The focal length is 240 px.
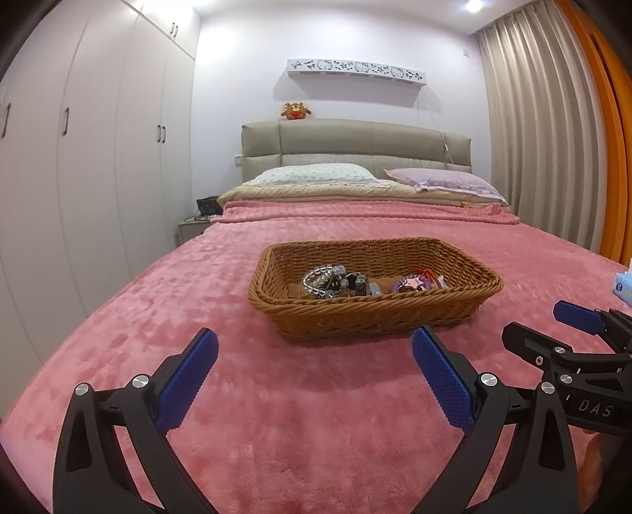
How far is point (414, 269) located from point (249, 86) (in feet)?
6.613

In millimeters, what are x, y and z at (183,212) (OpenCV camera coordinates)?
(-1051, -392, 1707)

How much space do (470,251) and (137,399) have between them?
0.651 meters

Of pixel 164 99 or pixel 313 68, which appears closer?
pixel 164 99

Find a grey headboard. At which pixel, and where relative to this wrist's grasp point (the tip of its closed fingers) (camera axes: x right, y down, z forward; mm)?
(355, 142), offset (290, -899, 1477)

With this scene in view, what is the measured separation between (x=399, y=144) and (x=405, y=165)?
0.581ft

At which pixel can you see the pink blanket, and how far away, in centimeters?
(276, 414), 15.5 centimeters

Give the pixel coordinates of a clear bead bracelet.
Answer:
[322, 280]

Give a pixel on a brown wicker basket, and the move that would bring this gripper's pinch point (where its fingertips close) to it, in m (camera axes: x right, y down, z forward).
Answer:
(379, 316), offset (0.061, 0.018, 0.094)

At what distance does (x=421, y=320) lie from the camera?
0.240 meters

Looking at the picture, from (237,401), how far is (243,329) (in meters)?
0.104

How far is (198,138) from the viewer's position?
5.548 feet

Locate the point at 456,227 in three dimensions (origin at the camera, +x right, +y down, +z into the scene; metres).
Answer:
(0.535, -0.130, 0.810)

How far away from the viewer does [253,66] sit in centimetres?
150.5

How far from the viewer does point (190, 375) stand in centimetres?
7.9

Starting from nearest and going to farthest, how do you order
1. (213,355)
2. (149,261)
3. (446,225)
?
(213,355) → (446,225) → (149,261)

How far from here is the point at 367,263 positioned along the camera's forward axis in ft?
1.227

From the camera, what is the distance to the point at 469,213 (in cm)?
109.2

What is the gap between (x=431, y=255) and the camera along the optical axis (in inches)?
14.73

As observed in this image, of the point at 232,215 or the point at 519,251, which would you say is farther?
the point at 232,215

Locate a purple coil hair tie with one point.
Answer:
(399,285)

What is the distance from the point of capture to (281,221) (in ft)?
2.918
